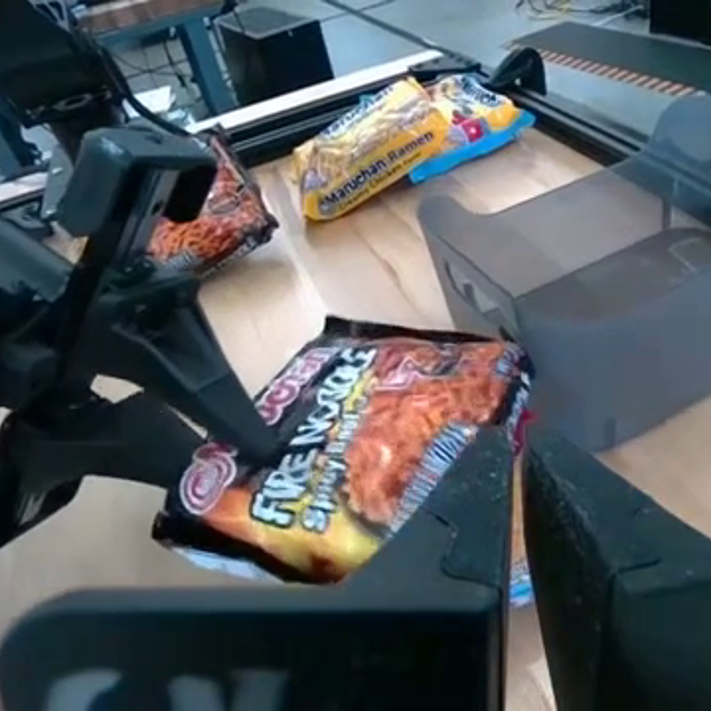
the packet near (356,445) lateral side vs the fingertips ... Left.
fingertip approach offset of the packet near (356,445) ... 10.2 cm.
